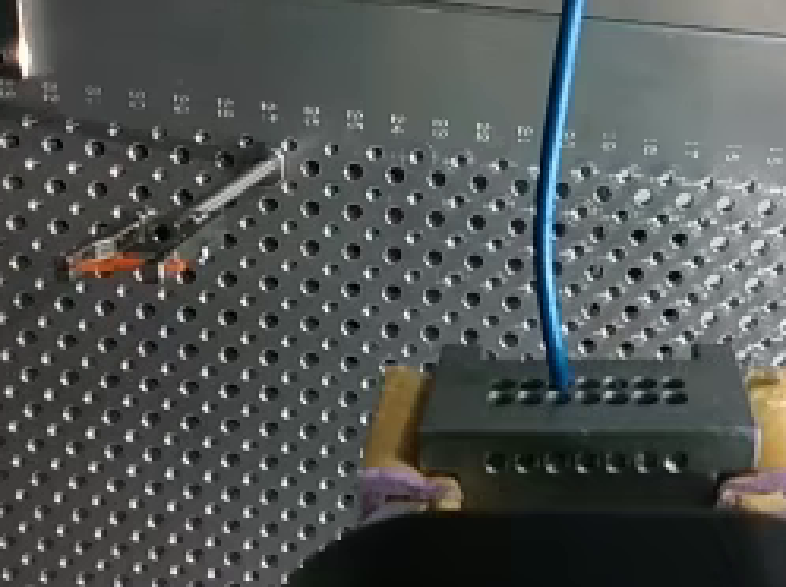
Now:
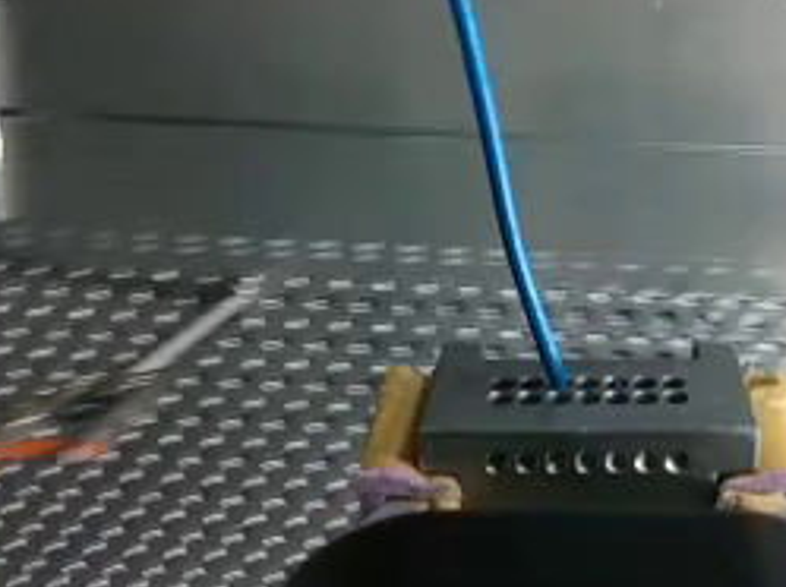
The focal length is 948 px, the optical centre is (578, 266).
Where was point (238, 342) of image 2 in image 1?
[274, 205]
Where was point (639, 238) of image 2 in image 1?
[658, 121]
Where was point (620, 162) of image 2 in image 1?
[643, 46]
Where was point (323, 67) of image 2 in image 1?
out of view
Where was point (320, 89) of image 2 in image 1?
out of view
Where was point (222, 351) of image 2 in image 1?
[260, 212]
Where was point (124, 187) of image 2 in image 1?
[165, 49]
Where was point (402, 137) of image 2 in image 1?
[436, 12]
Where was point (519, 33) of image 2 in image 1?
out of view
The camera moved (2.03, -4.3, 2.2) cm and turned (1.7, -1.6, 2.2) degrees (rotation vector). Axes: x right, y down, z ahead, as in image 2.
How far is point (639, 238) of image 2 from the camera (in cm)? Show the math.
Same point in image 1: (658, 121)
Lens distortion: small
Without the rotation = (658, 121) rotated by (-1.7, 1.6, -2.2) degrees = (679, 146)
Parallax in y = 146 - 238 = -92 px
Pixels from centre = 146 - 266 = -120 px
Depth = (focal length * move down - pixels from centre * move ahead) / parallax = (948 * (-4.3) - (-120) * 2.2) / (-92) = (-4076.4 - (-264)) / (-92) = -3812.4 / (-92) = 41.4 cm
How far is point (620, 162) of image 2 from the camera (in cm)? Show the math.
Same point in image 1: (643, 46)
Lens distortion: small
Without the rotation = (643, 46) rotated by (-1.7, 1.6, -2.2) degrees = (661, 72)
Parallax in y = 72 - 162 = -90 px
Pixels from centre = 72 - 266 = -194 px
Depth = (focal length * move down - pixels from centre * move ahead) / parallax = (948 * (-4.3) - (-194) * 2.2) / (-90) = (-4076.4 - (-426.8)) / (-90) = -3649.6 / (-90) = 40.6 cm
